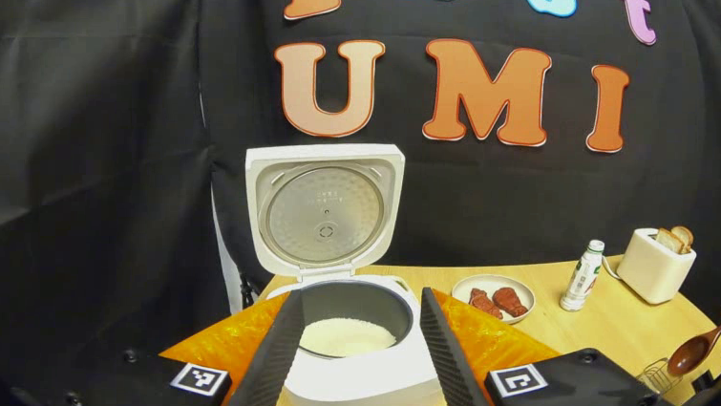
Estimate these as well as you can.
pixel 413,37 range from camera:
68 centimetres.
camera depth of pixel 564,284:
68 centimetres.
farther-by pixel 611,133 vs pixel 314,378:
38 centimetres.
nearest to cam (pixel 523,251|pixel 252,258):
Pixel 523,251.
measured distance pixel 523,251 to pixel 252,258:
92 centimetres.
viewer distance to pixel 613,106:
62 centimetres.
